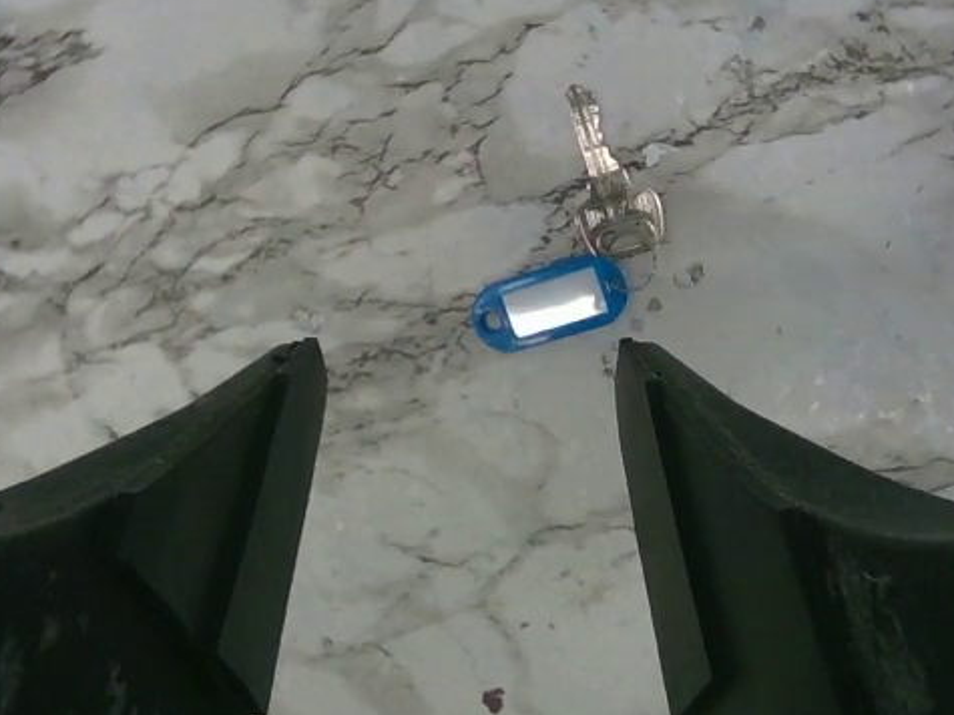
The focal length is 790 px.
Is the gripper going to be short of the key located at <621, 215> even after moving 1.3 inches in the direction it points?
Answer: Yes.
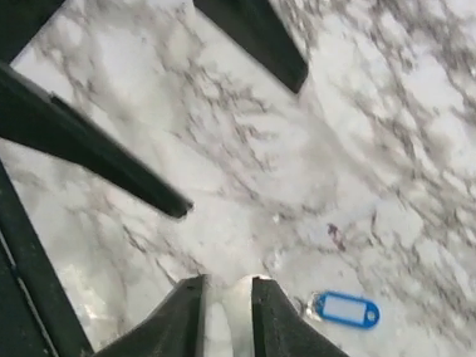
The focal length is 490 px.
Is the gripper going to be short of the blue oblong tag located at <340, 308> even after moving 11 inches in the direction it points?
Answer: No.
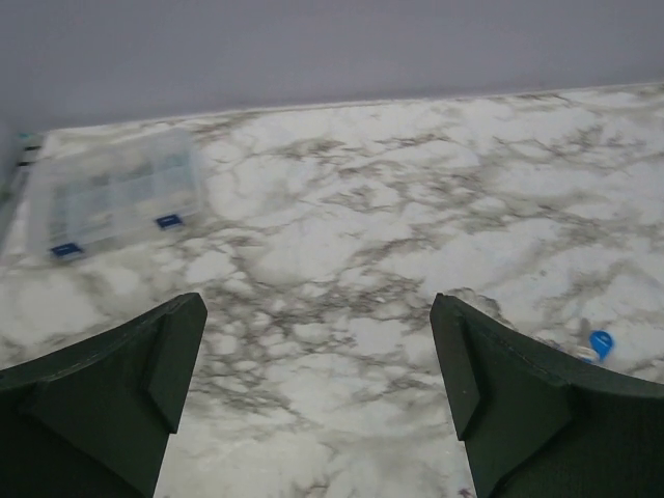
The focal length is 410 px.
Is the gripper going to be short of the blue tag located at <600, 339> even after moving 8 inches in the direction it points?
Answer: No.
